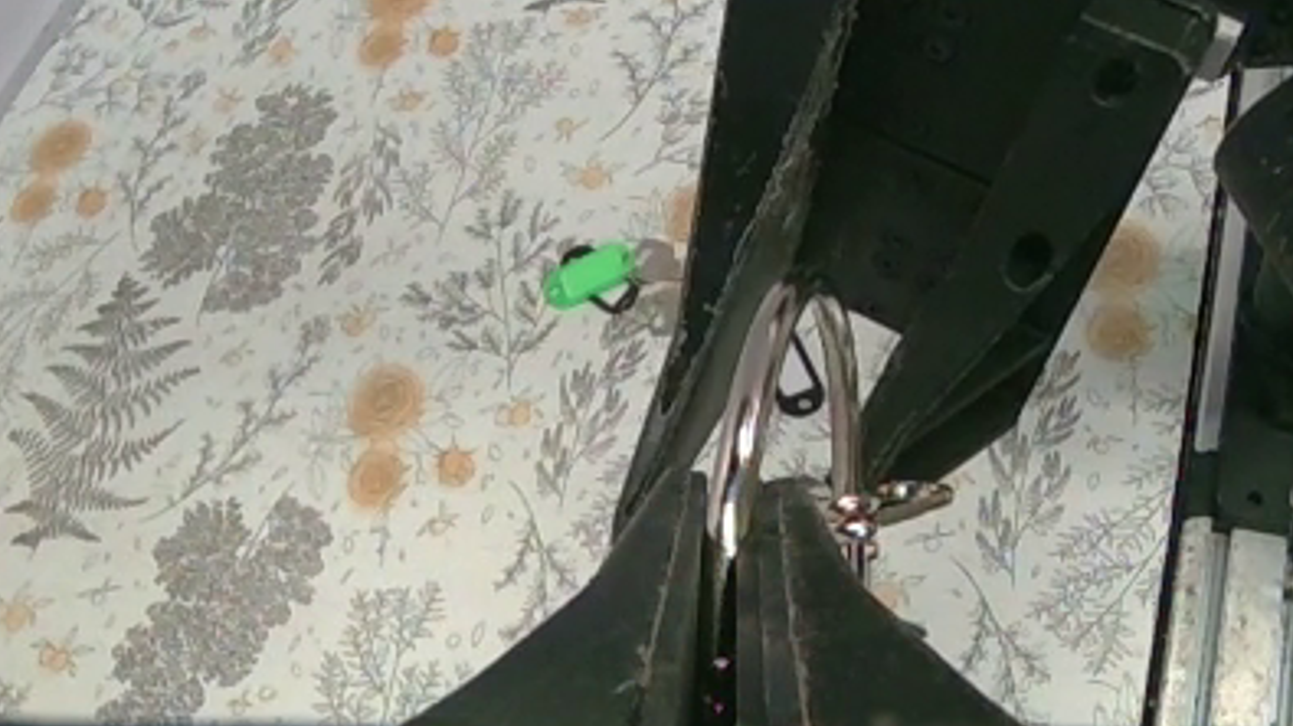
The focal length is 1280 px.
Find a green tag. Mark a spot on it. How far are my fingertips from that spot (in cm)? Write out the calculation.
Where the fingertips would meet: pixel (715, 500), depth ≈ 14.9 cm
Green tag: pixel (597, 273), depth ≈ 63.0 cm
Ahead = object depth - fingertip depth = 63.0 - 14.9 = 48.1 cm
Right of the fingertips ≈ -7.0 cm
Down from the fingertips ≈ -5.2 cm
Straight-line distance = √(ahead² + right² + down²) = √(48.1² + (-7.0)² + (-5.2)²) = 48.9 cm
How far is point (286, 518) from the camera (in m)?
0.598
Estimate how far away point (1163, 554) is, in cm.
52.0
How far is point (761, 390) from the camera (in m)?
0.140
